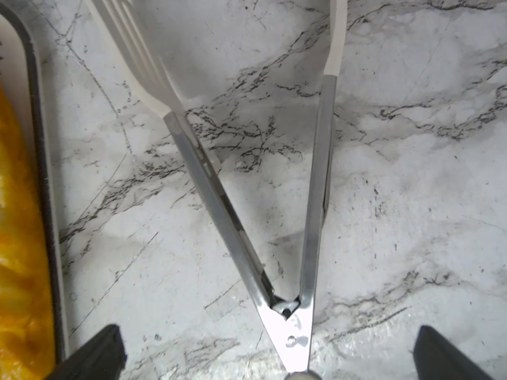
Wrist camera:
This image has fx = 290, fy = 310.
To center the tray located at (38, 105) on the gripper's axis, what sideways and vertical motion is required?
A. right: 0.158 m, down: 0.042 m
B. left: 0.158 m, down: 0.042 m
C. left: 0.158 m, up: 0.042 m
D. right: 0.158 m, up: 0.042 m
C
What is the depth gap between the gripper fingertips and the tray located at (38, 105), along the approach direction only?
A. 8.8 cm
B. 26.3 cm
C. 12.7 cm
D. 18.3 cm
C
